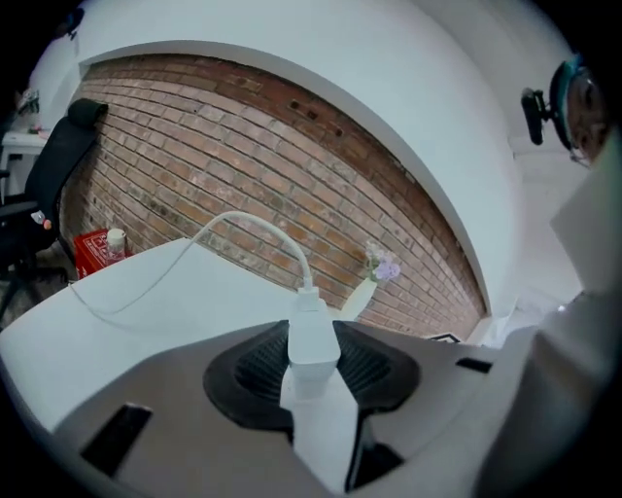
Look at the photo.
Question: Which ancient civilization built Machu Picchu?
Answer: The Inca civilization built Machu Picchu in the 15th century.

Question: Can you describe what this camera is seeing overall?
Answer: A gripper with dark, ribbed fingers is holding a white object with a cable attached, above a light-colored surface. Behind it is a brick wall framed by white, with a black office chair and a red item off to the left. Some pale purple flowers stand near the wall.

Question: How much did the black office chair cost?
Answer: The photo doesn't show what the chair cost, so I can't tell.

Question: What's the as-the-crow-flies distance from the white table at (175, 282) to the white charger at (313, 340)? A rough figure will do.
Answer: Approximately 379 millimeters

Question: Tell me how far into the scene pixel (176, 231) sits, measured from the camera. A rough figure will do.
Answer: Approximately 454 millimeters

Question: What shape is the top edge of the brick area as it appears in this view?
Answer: Curved, like an arch

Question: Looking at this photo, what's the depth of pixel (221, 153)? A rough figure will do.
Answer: Approximately 420 millimeters

